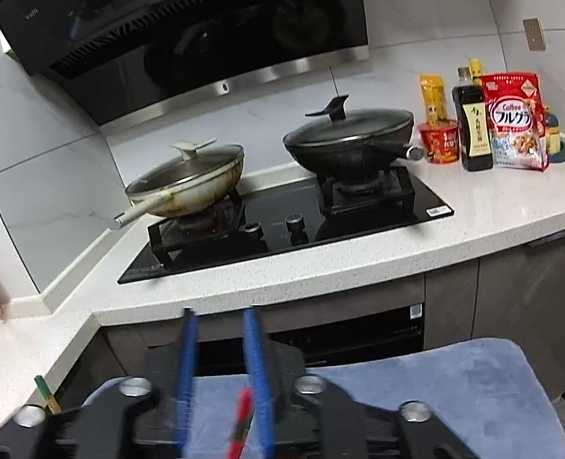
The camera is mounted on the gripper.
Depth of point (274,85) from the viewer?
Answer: 101.8 centimeters
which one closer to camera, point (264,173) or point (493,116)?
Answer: Point (493,116)
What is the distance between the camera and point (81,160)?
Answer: 91.6 centimeters
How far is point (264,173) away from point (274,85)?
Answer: 28.9 centimeters
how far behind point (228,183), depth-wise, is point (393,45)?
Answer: 14.8 centimeters
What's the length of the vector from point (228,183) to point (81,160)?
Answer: 50.1 centimeters
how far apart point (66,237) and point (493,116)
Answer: 118.9 centimeters
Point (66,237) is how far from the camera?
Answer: 79.4 centimeters
